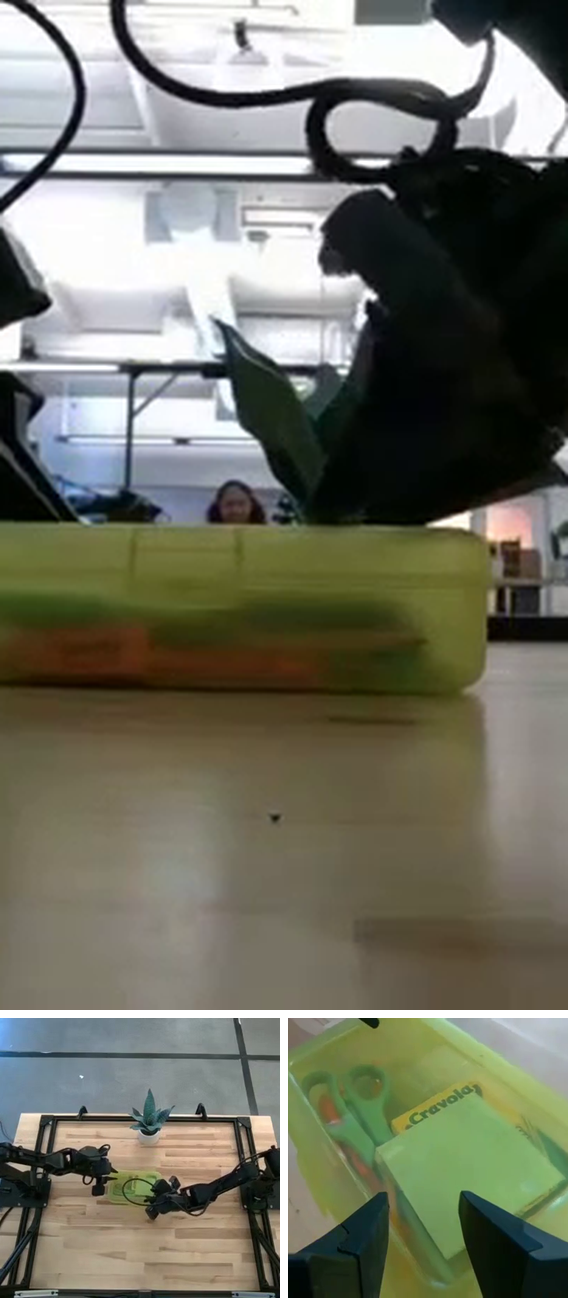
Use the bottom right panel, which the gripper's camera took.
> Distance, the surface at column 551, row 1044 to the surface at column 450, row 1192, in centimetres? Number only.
18.6
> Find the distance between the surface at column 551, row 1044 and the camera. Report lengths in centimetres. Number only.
24.7
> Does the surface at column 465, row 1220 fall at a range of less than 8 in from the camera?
yep
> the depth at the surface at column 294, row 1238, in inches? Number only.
6.5
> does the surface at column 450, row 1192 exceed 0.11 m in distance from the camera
yep
